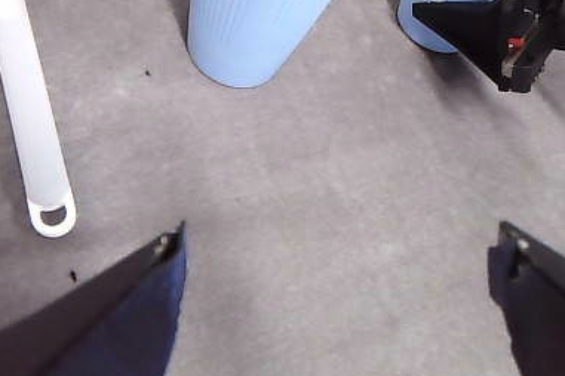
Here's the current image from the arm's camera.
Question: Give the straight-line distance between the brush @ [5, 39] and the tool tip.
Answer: 26.6 centimetres

